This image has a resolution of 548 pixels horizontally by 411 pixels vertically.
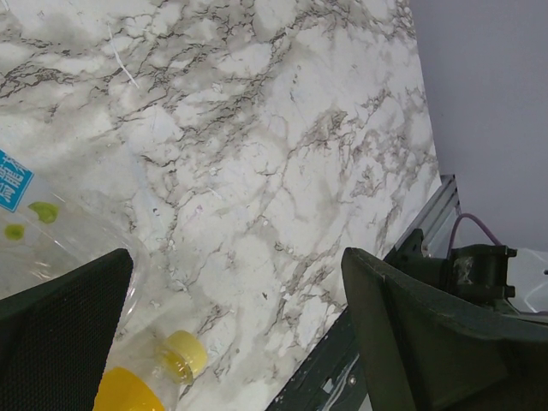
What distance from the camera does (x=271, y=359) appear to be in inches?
13.28

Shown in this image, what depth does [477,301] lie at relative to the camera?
458mm

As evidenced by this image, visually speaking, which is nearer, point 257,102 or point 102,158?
point 102,158

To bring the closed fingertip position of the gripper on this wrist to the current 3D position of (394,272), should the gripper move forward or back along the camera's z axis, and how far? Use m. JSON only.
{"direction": "back", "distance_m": 0.035}

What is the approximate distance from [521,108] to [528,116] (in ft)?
0.058

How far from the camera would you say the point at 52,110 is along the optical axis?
7.97 inches

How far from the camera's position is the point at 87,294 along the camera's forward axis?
108 millimetres

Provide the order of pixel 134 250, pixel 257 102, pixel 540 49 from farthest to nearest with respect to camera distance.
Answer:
pixel 540 49 > pixel 257 102 > pixel 134 250

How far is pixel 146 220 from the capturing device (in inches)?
9.68

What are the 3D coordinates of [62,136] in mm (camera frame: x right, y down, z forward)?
(-122, -40, 206)

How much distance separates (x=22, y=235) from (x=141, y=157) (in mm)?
118

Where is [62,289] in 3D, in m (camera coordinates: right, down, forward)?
(-0.057, 0.022, 0.095)

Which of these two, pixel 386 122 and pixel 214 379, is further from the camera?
pixel 386 122

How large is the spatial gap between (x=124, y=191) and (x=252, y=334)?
16.7 centimetres

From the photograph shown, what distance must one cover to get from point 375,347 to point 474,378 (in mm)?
52

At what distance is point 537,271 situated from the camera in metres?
0.439

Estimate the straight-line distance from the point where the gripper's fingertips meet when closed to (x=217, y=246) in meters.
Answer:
0.148

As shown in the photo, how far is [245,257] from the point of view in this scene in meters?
0.316

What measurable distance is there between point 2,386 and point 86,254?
0.090 metres

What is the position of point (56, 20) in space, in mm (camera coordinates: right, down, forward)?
(-125, -106, 205)

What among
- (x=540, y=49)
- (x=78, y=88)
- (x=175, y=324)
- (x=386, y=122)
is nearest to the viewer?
(x=78, y=88)

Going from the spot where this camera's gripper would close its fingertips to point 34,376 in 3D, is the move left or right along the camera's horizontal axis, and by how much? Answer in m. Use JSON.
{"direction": "left", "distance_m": 0.039}

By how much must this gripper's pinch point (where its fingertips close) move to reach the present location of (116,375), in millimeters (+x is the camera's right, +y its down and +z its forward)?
(-71, 73, 49)

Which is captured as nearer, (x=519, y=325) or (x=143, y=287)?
(x=519, y=325)

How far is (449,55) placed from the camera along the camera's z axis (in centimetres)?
66.3

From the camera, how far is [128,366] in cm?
23.0

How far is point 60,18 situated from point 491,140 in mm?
704
